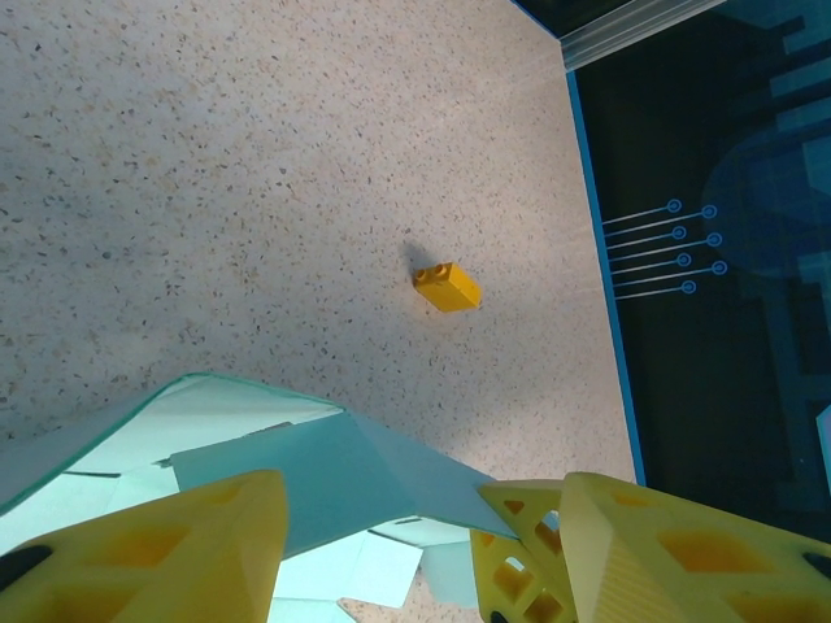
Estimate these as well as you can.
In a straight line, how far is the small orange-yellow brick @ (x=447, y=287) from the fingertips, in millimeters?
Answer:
266 millimeters
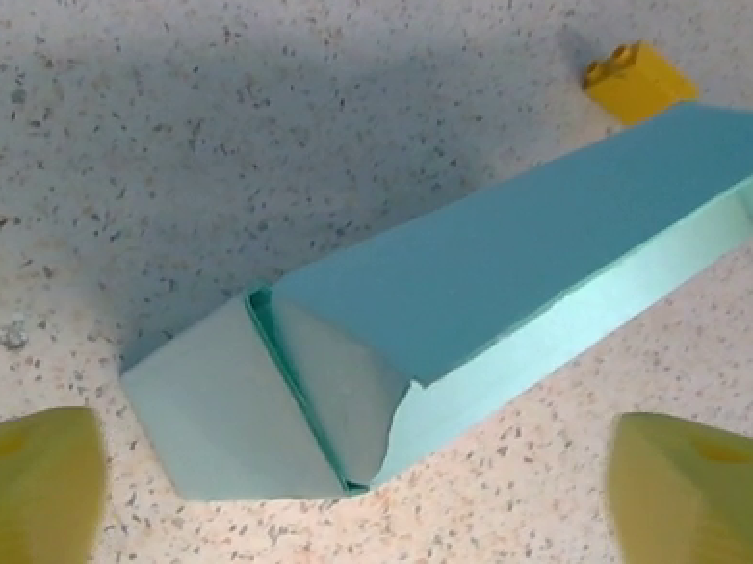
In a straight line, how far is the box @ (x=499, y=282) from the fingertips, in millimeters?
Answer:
52 millimeters
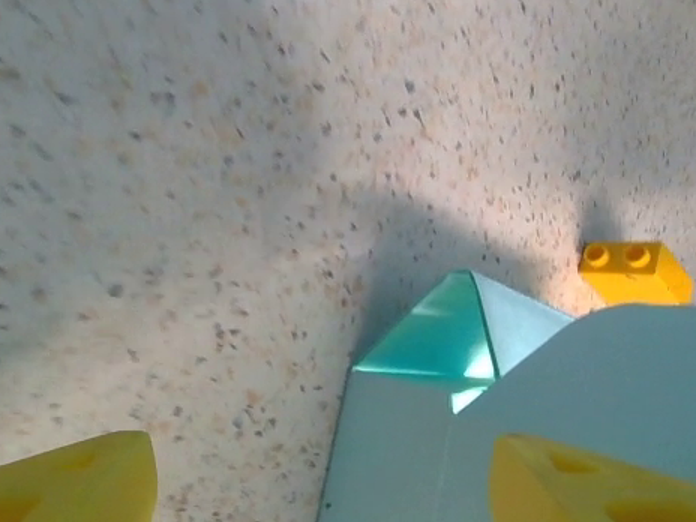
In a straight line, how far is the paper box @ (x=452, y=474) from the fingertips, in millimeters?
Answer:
53 millimeters
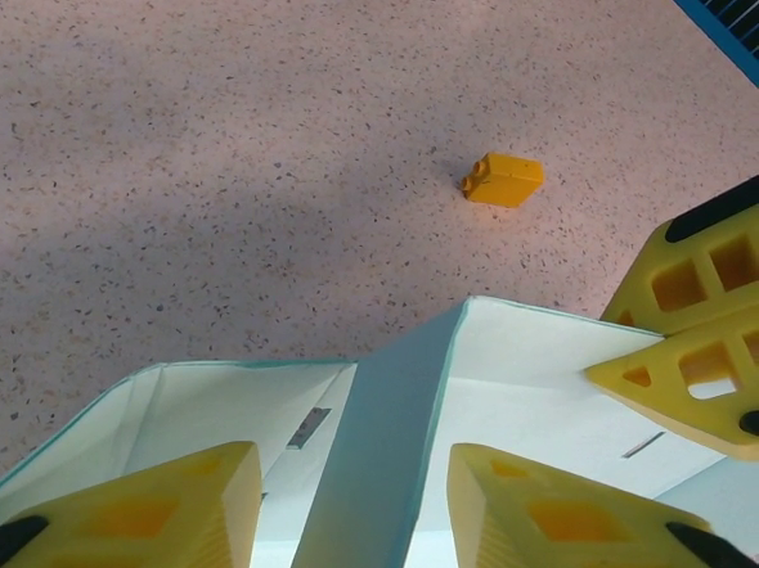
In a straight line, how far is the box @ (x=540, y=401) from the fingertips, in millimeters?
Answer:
70 millimeters
